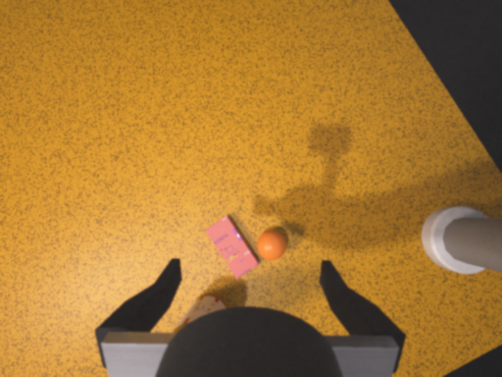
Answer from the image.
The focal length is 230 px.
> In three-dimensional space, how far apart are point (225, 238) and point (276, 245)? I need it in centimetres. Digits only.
7.4
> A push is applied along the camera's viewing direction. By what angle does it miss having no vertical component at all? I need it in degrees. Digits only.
83
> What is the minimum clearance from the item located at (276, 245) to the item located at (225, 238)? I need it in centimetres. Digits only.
1.1
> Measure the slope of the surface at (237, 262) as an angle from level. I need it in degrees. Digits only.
0
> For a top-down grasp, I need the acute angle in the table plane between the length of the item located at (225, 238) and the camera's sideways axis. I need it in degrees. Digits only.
56
